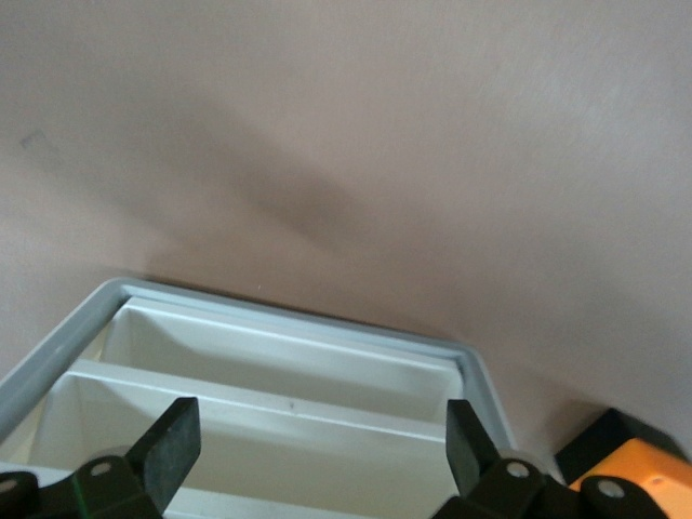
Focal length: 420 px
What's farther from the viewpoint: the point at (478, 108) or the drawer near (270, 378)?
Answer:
The drawer near (270, 378)
